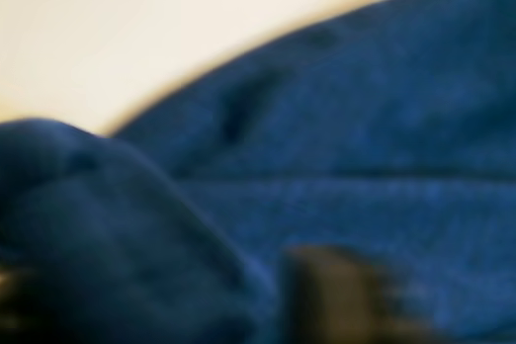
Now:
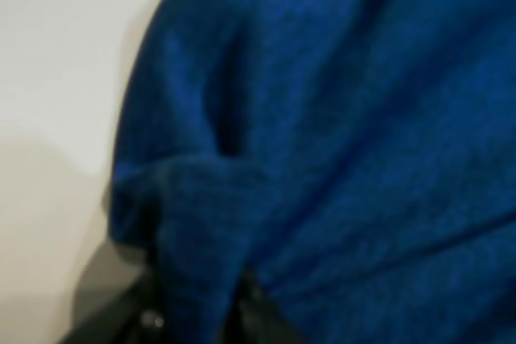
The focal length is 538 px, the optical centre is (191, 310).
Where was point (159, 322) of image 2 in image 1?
on the gripper
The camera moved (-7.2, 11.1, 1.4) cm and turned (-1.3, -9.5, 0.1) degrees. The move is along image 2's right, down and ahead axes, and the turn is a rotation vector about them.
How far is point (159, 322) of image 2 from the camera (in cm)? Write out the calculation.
Match in image 1: it moves with the camera, so can't triangulate
Depth ≈ 10.1 cm
